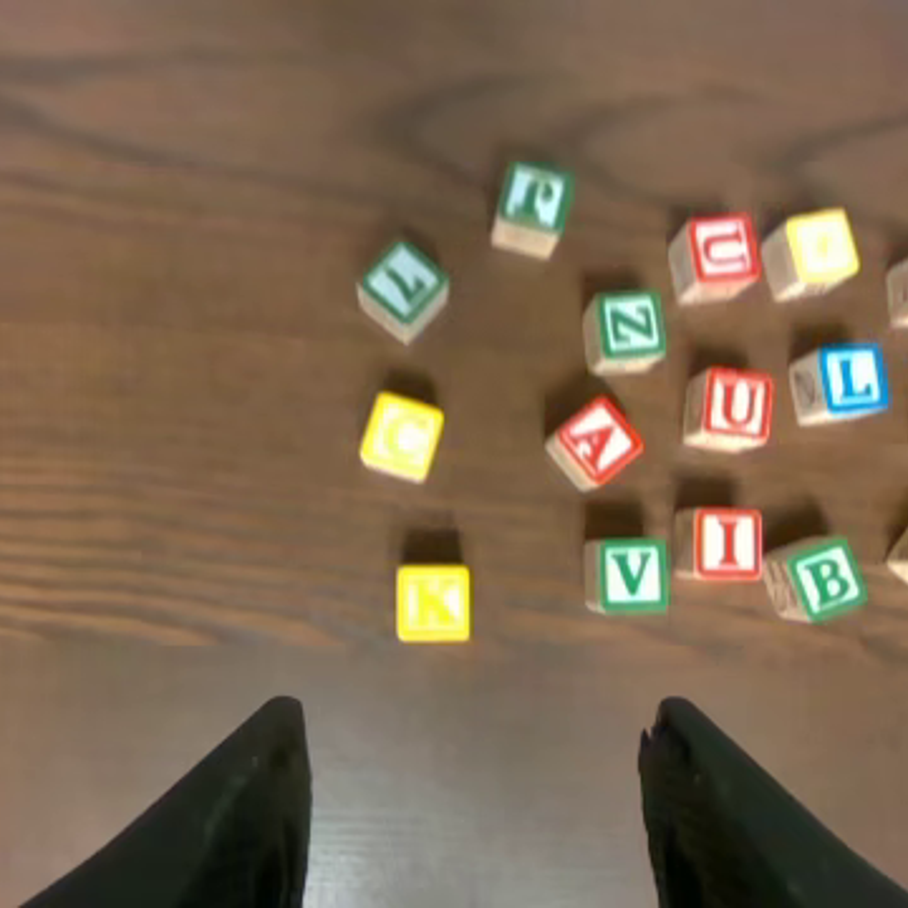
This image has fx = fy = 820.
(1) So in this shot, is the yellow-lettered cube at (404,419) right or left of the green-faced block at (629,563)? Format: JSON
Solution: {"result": "left"}
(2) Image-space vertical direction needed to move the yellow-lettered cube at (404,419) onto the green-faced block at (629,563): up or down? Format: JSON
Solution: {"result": "down"}
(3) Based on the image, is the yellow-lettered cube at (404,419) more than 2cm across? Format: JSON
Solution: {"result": true}
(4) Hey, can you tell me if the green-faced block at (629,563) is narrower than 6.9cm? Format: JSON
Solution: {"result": true}
